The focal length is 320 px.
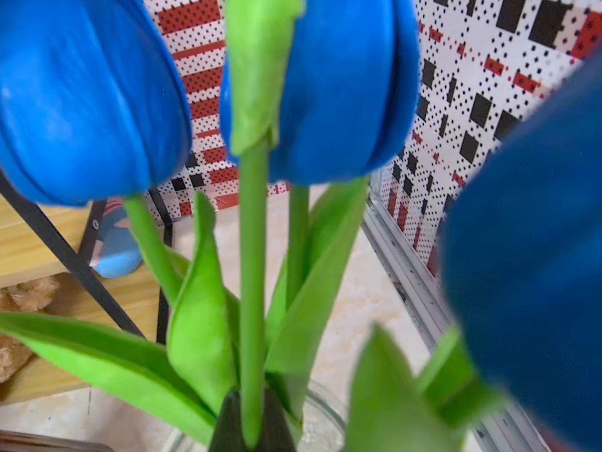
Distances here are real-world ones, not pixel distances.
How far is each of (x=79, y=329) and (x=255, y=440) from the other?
5.7 centimetres

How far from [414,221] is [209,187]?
0.982ft

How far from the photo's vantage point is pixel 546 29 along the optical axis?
232 mm

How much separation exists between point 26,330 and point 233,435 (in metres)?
0.059

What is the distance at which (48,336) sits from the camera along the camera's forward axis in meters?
0.074

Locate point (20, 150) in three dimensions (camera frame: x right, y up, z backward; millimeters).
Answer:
(-49, 12, -48)

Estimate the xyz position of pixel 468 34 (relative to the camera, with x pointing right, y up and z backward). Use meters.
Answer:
(0.133, 0.146, -0.293)

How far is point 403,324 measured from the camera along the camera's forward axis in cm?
34.6

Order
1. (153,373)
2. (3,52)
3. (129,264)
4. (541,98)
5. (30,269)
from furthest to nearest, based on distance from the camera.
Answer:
(129,264)
(541,98)
(30,269)
(153,373)
(3,52)

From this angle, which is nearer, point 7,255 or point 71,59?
point 71,59

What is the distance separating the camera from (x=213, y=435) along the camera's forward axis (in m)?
0.072

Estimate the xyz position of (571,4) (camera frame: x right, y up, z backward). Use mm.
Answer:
(152, 118, -216)

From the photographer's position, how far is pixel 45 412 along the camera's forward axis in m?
0.291

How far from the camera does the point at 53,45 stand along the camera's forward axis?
0.046m

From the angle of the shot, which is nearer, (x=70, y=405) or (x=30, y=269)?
(x=30, y=269)

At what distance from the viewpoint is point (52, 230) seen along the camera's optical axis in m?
0.175

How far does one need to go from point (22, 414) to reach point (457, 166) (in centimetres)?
51.1

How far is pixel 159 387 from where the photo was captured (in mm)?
87

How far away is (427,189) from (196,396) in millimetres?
373

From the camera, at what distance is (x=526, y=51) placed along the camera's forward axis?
0.815 feet

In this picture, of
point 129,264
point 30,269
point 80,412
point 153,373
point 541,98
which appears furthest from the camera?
point 129,264

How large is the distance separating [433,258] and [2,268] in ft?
1.446
